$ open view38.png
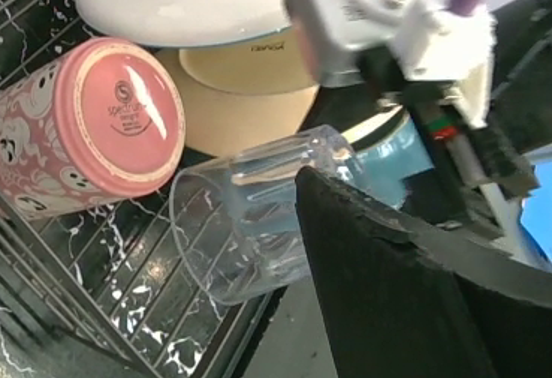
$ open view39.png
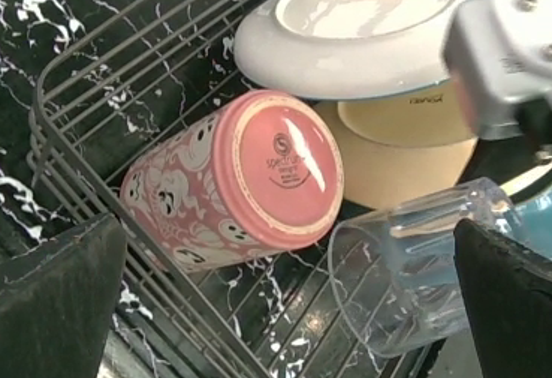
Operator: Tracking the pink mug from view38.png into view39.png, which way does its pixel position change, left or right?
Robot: right
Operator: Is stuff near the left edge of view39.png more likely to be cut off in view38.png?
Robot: yes
